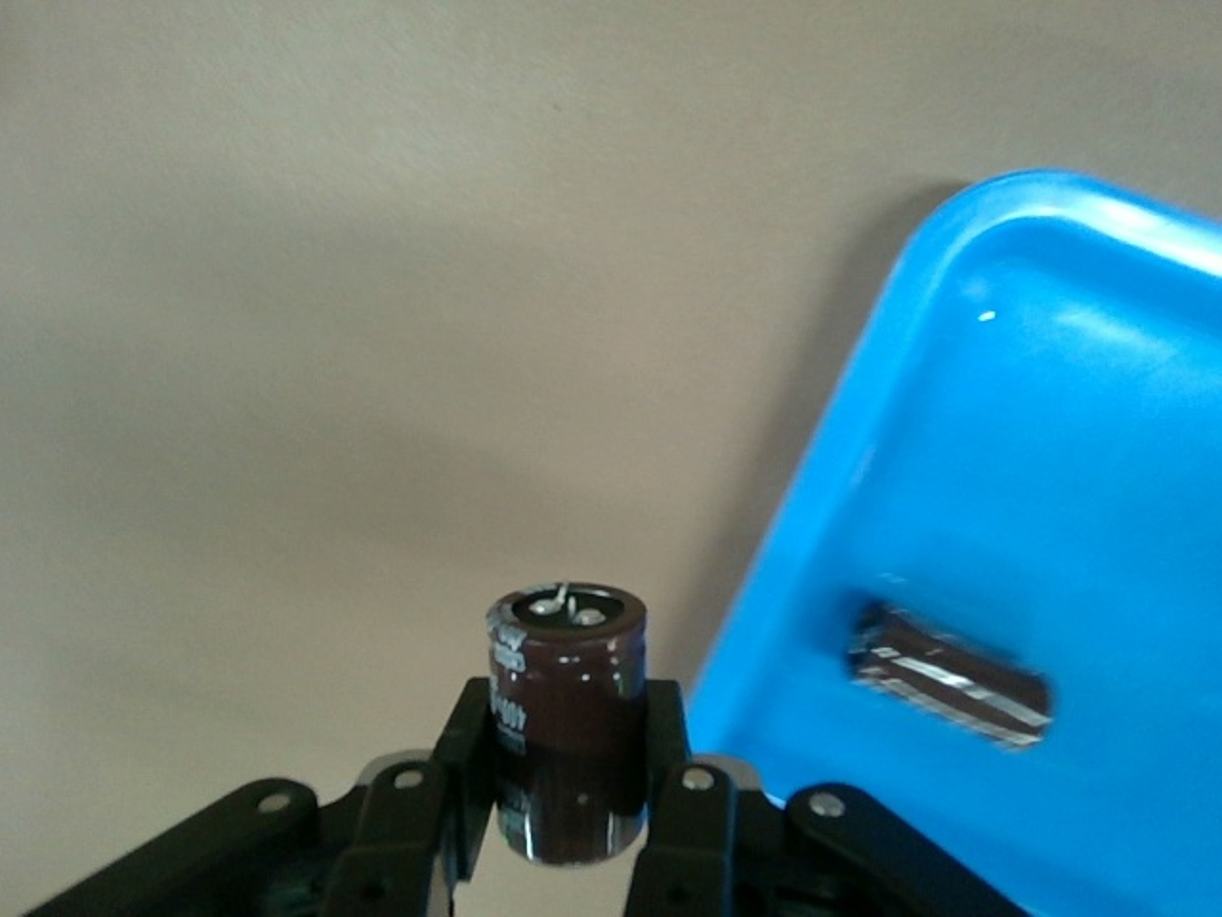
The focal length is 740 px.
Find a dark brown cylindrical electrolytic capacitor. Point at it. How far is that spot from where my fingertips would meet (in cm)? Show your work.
Where the fingertips would meet: at (570, 746), depth: about 16.4 cm
Dark brown cylindrical electrolytic capacitor: at (564, 719), depth: about 13.0 cm
Ahead = object depth - fingertip depth = 13.0 - 16.4 = -3.4 cm
Right of the fingertips: about 0.1 cm
Down from the fingertips: about -1.8 cm
Straight-line distance = sqrt(ahead^2 + right^2 + down^2) = sqrt((-3.4)^2 + 0.1^2 + (-1.8)^2) = 3.8 cm
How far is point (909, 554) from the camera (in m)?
0.260
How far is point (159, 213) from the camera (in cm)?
28.1
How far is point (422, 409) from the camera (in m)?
0.282
